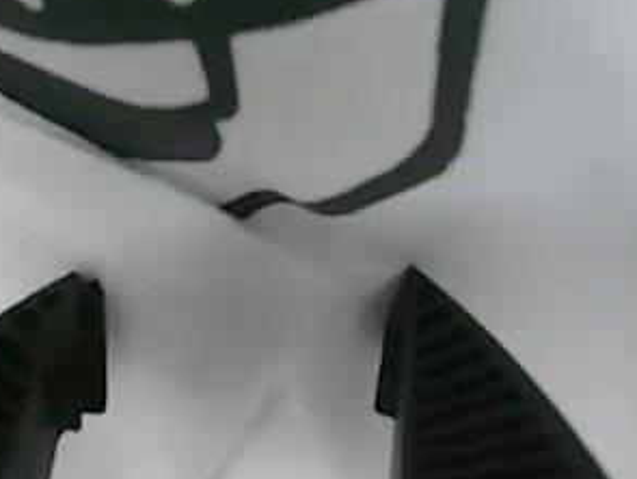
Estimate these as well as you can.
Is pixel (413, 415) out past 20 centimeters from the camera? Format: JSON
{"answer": false}
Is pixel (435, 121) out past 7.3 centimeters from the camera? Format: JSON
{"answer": true}
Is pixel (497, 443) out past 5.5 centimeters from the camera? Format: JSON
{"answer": true}
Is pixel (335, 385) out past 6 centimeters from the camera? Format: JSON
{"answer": true}
